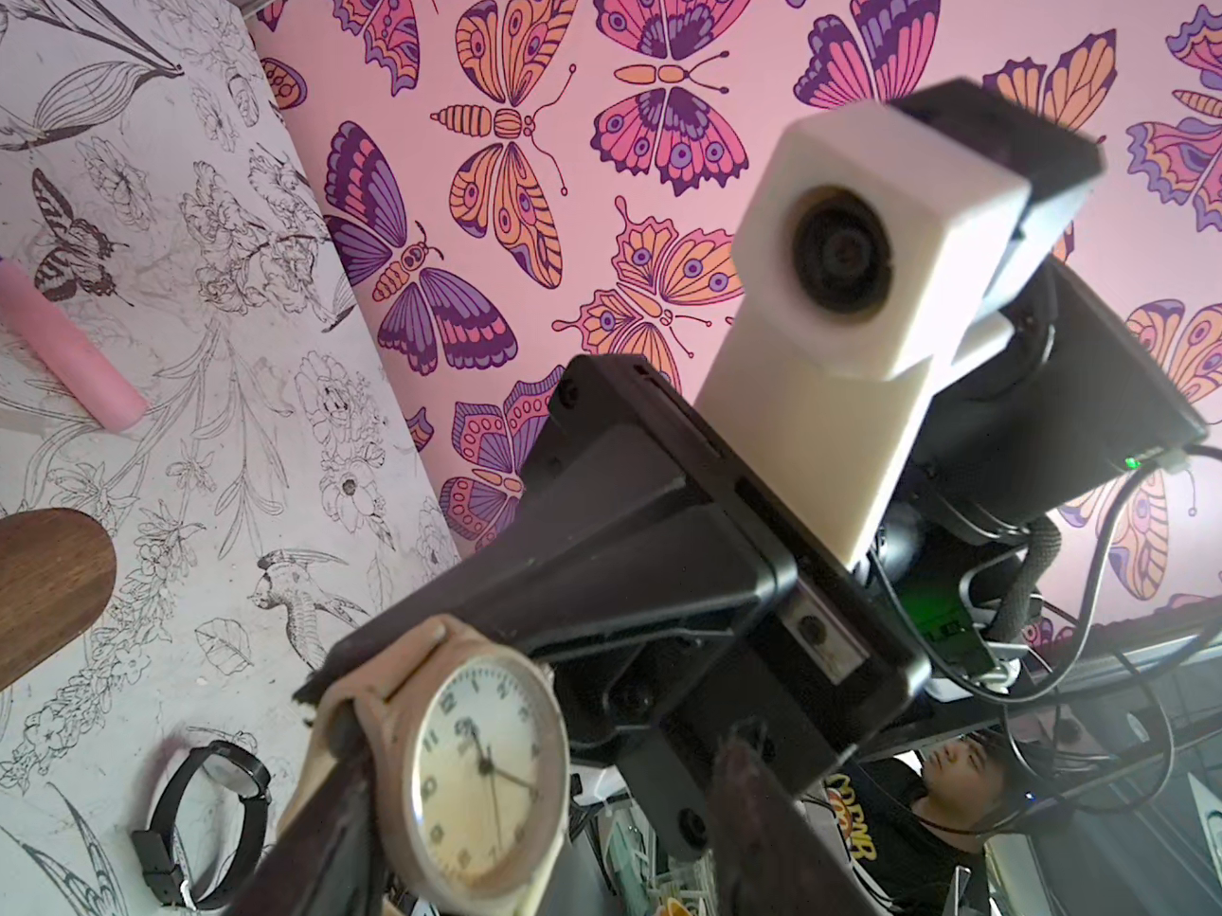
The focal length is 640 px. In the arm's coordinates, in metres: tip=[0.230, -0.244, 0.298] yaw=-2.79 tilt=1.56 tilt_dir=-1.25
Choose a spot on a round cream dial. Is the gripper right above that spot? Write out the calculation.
Round cream dial: pixel (480, 771)
Going straight down, the gripper lands at: (556, 774)
Error right in the image ≈ -0.009 m
Error up in the image ≈ -0.002 m
Image right, in the arm's axes = (cos(yaw), sin(yaw)) = (cos(-2.79), sin(-2.79)) = (-0.939, -0.344)
Image up, in the arm's axes = (-sin(yaw), cos(yaw)) = (0.344, -0.939)
Move = error right · image right + error up · image up = -0.009 · (-0.939, -0.344) + (-0.002) · (0.344, -0.939) = (0.008, 0.005) m
Target = tip + move = (0.230, -0.244) + (0.008, 0.005) = (0.238, -0.239) m
Length of the move = √(0.008² + 0.005²) = 0.009 m
Lined up (within 0.02 m)? 0.009 < 0.02, so yes
